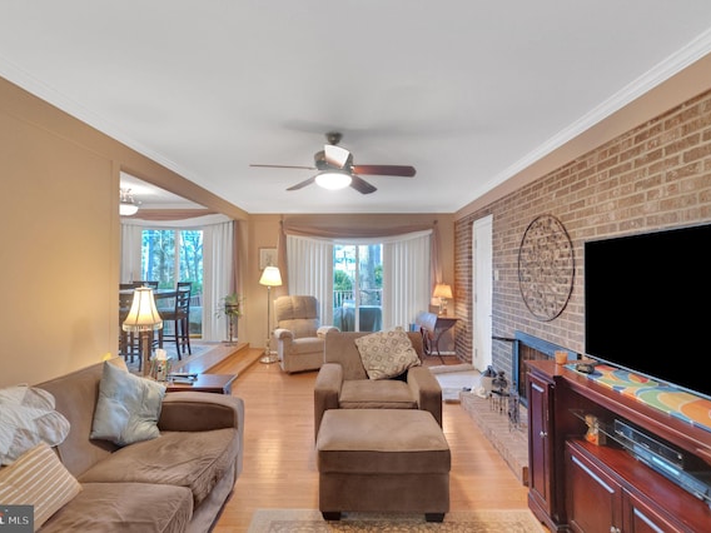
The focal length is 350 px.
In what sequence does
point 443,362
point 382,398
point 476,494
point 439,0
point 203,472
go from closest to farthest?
point 439,0 → point 203,472 → point 476,494 → point 382,398 → point 443,362

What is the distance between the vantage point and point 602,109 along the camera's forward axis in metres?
2.27

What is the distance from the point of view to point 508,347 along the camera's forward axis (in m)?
3.78

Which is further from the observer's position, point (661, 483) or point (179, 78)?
point (179, 78)

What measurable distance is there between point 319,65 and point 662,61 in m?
1.74

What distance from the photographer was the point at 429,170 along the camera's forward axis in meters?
3.81

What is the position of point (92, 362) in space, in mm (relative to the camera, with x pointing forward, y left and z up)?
(2438, 1859, -675)

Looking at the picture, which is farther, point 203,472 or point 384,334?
point 384,334

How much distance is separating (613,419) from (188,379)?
9.07 ft

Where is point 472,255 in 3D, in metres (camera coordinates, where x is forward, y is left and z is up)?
(5.31, -1.75, 0.16)

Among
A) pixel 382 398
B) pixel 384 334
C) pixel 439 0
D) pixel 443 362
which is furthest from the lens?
pixel 443 362

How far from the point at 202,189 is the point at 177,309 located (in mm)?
1843

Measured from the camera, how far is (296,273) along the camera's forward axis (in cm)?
621

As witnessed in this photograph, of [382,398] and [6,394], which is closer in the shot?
[6,394]

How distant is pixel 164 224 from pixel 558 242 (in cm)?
593

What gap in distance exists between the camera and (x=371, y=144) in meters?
2.97

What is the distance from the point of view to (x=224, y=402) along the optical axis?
2205 mm

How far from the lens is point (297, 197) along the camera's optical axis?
5.03 m

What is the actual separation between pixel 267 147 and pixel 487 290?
3239 millimetres

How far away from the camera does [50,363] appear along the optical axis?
2.11m

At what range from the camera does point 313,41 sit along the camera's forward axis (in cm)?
165

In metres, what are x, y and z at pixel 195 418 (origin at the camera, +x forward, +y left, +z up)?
(2.15, 0.99, -0.94)

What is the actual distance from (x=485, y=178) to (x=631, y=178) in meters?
2.10
